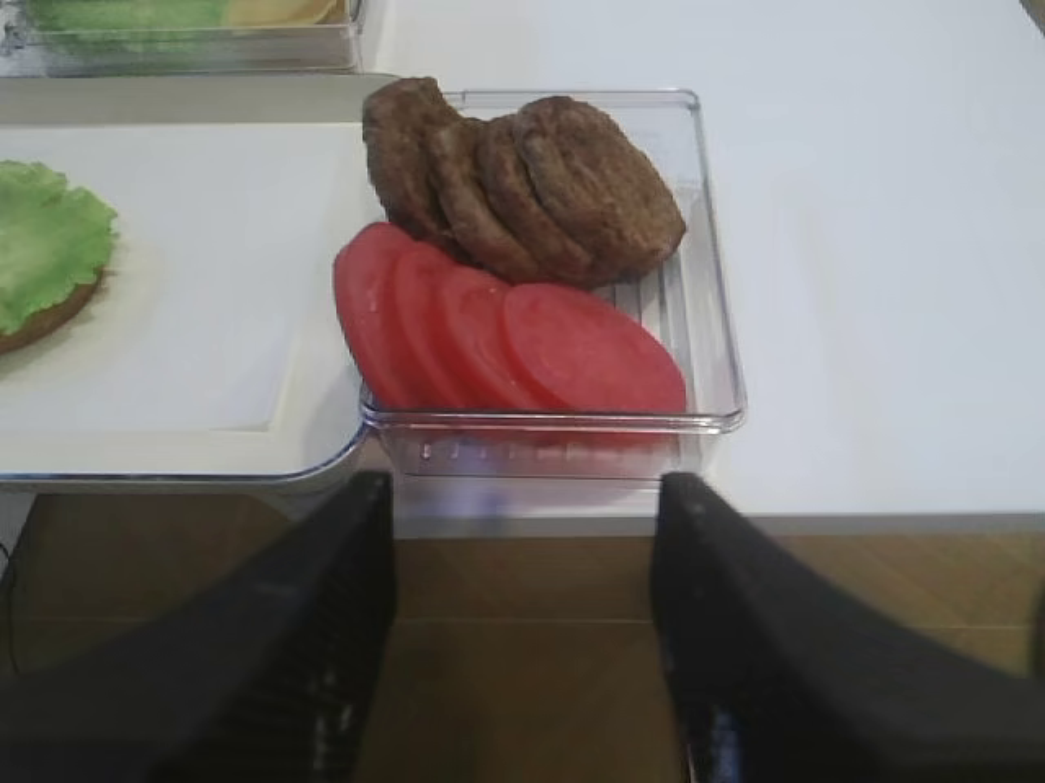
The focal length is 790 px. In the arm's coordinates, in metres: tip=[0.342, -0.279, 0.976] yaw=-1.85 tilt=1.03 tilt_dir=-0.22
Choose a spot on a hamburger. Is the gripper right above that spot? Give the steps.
Hamburger: pixel (48, 315)
Going straight down, the gripper lands at: (572, 754)
Error right in the picture ≈ -0.214 m
Error up in the picture ≈ 0.169 m
Picture right, in the arm's axes = (cos(yaw), sin(yaw)) = (cos(-1.85), sin(-1.85)) = (-0.276, -0.961)
Picture up, in the arm's axes = (-sin(yaw), cos(yaw)) = (0.961, -0.276)
Move = error right × picture right + error up × picture up = -0.214 × (-0.276, -0.961) + 0.169 × (0.961, -0.276) = (0.221, 0.159) m
Target = tip + move = (0.342, -0.279) + (0.221, 0.159) = (0.563, -0.120) m
Distance to move = √(0.221² + 0.159²) = 0.272 m
Lined up (within 0.02 m)? 0.272 ≥ 0.02, so no
